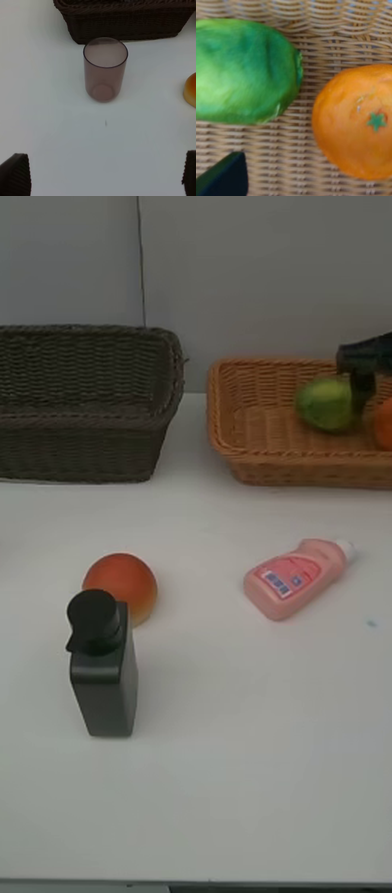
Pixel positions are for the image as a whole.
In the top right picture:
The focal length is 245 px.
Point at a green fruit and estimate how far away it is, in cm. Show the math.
Location: (244, 71)
Opposite edges: (249, 20), (249, 124)
Size in the image = 124 - 20 = 104 px
True size: about 6.2 cm
Depth = focal length * true size / size in the image = 245 * 6.2 / 104 = 14.6 cm
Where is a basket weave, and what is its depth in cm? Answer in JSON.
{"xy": [330, 36], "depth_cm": 19.6}
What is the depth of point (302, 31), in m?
0.195
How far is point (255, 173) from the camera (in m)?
0.192
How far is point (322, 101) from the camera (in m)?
0.158
